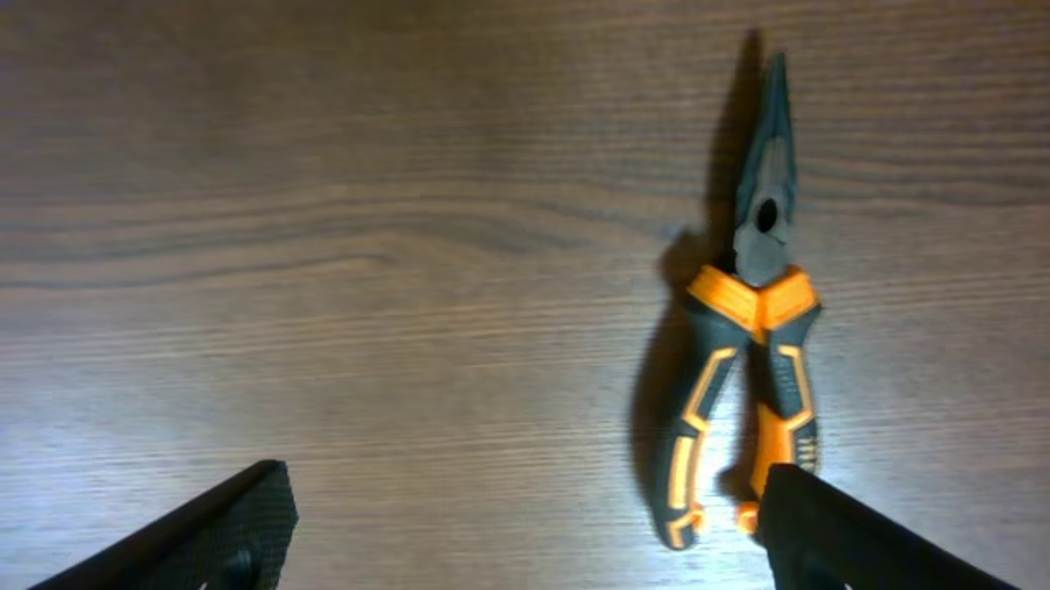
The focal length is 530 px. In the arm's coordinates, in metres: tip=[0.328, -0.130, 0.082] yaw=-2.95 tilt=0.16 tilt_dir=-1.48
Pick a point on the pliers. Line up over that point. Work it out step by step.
Pliers: pixel (752, 304)
Spot straight below the gripper: (517, 321)
Offset right in the image ≈ 0.072 m
Offset up in the image ≈ 0.013 m
Image right, in the arm's axes = (cos(yaw), sin(yaw)) = (cos(-2.95), sin(-2.95)) = (-0.982, -0.190)
Image up, in the arm's axes = (-sin(yaw), cos(yaw)) = (0.190, -0.982)
Move = offset right × image right + offset up × image up = 0.072 × (-0.982, -0.190) + 0.013 × (0.190, -0.982) = (-0.068, -0.026) m
Target = tip + move = (0.328, -0.130) + (-0.068, -0.026) = (0.260, -0.156) m
Length of the move = √((-0.068)² + (-0.026)²) = 0.073 m
Lined up before moving (within 0.02 m)? 0.073 ≥ 0.02, so no
